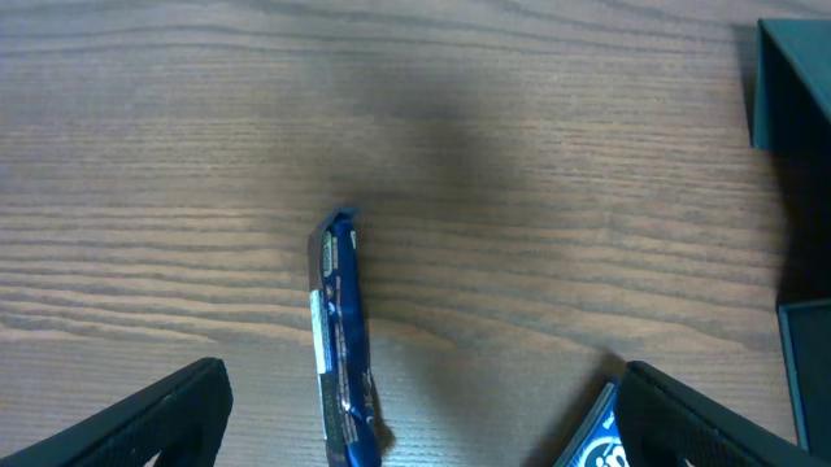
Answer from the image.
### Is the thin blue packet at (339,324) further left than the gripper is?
Yep.

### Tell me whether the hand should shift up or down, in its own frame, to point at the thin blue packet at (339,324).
Shift down.

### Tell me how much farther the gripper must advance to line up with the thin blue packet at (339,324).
4.0 inches more.

